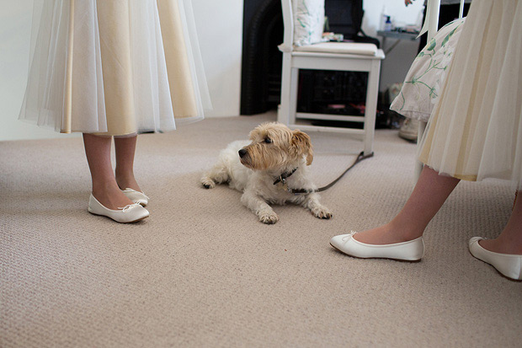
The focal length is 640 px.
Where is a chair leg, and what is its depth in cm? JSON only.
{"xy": [371, 106], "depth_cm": 259.4}
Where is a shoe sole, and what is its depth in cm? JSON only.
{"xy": [378, 258], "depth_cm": 160.8}
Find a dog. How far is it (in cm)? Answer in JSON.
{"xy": [268, 171], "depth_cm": 194.7}
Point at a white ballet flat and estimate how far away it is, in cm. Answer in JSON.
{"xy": [379, 250], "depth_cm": 159.5}
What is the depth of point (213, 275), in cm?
151.5
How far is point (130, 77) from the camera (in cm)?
168.2
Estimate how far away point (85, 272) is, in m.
1.510
